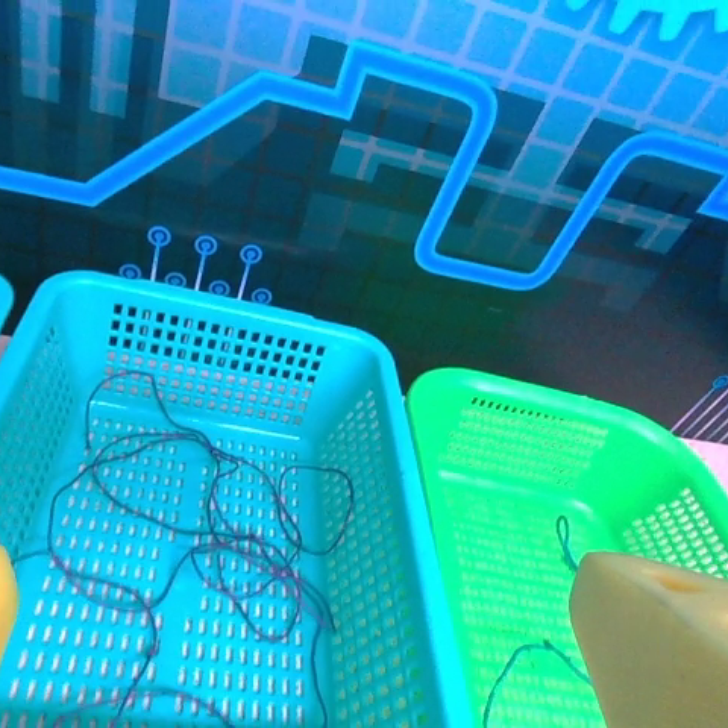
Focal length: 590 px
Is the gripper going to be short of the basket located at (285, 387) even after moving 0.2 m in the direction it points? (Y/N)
Y.
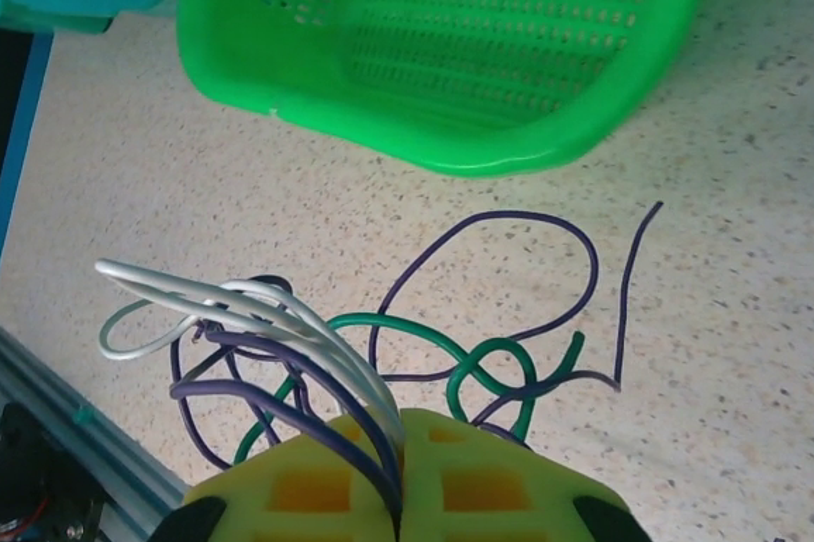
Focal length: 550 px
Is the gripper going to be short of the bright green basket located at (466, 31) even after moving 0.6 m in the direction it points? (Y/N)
N.
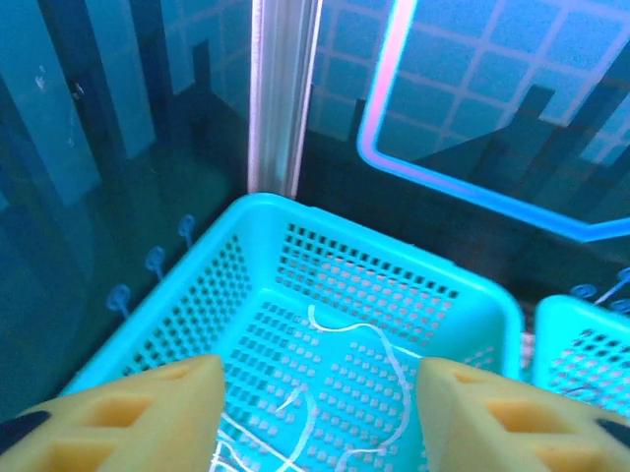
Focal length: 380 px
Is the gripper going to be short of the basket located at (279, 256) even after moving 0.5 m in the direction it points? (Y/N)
N.
